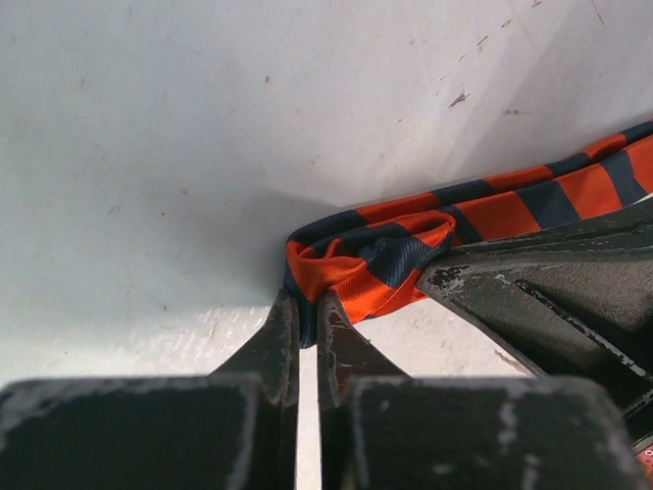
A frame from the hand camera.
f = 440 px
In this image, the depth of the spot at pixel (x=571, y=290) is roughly 0.145 metres.
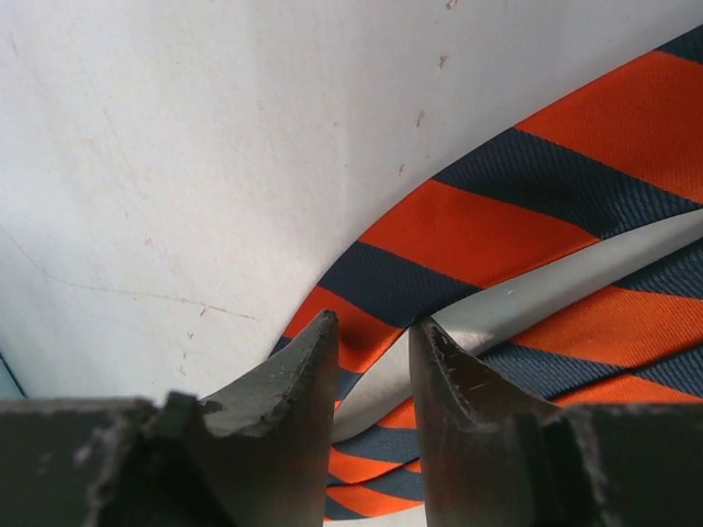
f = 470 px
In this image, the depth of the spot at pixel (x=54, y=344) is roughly 0.288 metres.
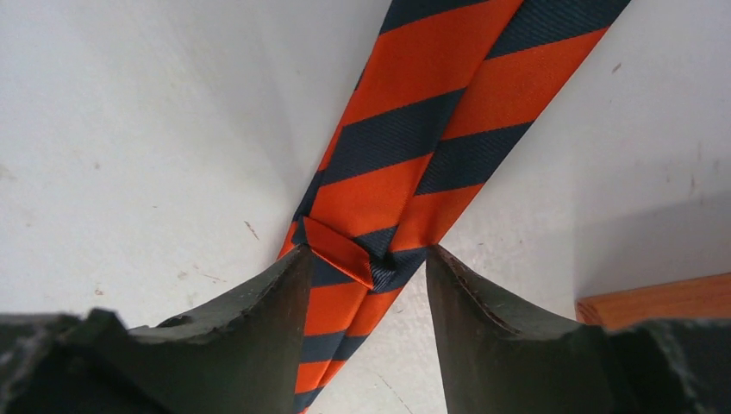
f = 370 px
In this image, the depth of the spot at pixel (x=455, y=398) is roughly 0.102 metres.
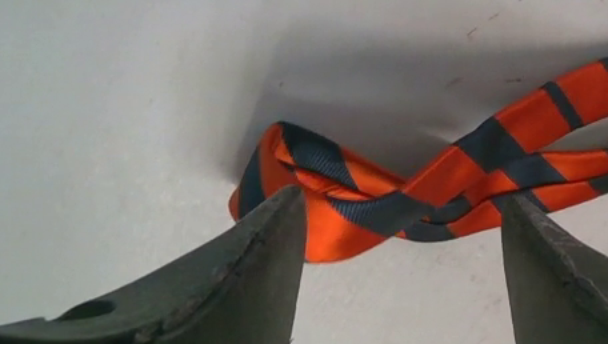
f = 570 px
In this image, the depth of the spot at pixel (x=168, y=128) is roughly 0.211 metres.
